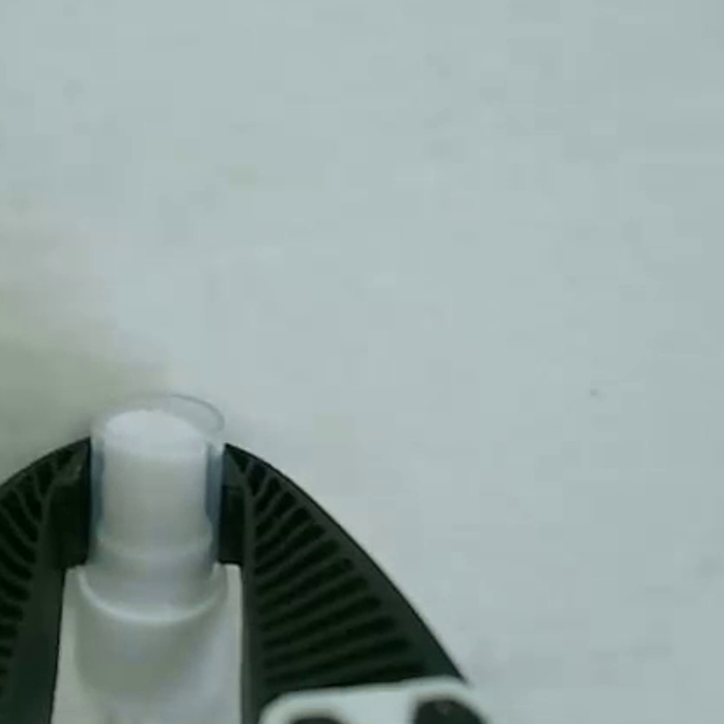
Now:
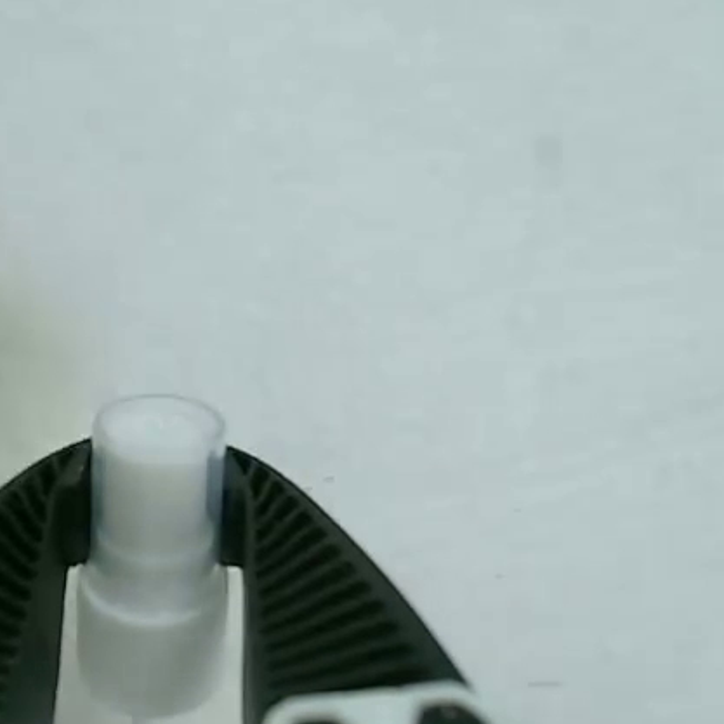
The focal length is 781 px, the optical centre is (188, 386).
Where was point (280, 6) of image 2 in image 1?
out of view
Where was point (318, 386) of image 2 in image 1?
out of view
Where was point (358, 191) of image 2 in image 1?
out of view
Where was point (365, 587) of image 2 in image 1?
on the gripper
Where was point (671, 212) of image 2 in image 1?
out of view
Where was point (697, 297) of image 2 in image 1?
out of view
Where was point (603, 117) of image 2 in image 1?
out of view
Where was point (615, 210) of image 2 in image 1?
out of view
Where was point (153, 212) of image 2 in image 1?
out of view
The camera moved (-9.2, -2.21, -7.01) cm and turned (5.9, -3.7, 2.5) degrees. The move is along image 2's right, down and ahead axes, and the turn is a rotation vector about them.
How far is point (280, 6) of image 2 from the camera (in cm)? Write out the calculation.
Match in image 1: out of view, so can't triangulate
Depth by eye ≈ 14.9 cm
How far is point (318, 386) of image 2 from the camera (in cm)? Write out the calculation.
Match in image 1: out of view, so can't triangulate
Depth by eye ≈ 16.6 cm
